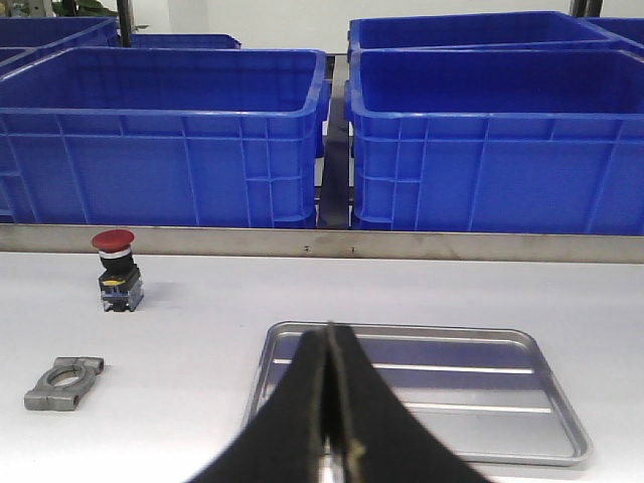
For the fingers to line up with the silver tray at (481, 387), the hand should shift 12.2 cm right.
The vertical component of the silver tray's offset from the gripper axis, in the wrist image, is 17.5 cm down.
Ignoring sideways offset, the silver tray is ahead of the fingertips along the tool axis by 21.3 cm.
